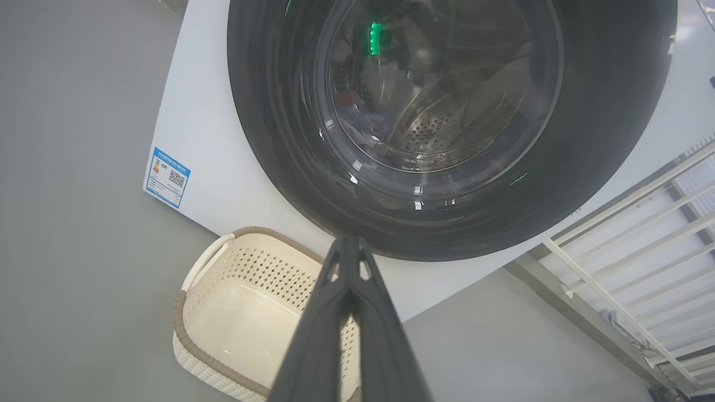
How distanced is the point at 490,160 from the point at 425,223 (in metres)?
0.128

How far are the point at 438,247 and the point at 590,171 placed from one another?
0.218 m

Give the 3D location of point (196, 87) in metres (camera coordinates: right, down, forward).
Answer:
(-0.234, -0.182, 0.381)

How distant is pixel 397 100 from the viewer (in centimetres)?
35.6

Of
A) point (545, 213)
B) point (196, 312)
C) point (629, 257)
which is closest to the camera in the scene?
point (545, 213)

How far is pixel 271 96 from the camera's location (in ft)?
1.142

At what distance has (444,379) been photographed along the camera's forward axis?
719 mm

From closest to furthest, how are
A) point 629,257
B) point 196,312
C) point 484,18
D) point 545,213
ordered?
point 484,18 → point 545,213 → point 196,312 → point 629,257

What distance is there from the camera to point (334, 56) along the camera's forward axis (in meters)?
0.341

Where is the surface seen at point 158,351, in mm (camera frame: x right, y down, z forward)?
(-299, 204, 391)

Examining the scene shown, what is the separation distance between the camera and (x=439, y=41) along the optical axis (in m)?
0.312

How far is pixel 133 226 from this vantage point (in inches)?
18.99

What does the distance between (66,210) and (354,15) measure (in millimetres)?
548

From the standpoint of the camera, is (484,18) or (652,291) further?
(652,291)

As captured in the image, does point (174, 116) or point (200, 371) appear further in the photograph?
point (174, 116)

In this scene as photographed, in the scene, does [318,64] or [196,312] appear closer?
[318,64]

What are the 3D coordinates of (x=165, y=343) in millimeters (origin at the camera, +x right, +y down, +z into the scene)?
(-296, 197, 402)

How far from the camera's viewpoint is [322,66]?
1.143 feet

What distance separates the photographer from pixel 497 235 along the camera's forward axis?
403mm

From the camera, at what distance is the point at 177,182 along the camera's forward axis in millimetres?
489

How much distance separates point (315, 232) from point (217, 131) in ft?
0.753

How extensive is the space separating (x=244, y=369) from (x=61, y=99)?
68.5cm

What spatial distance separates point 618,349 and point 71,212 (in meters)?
2.469
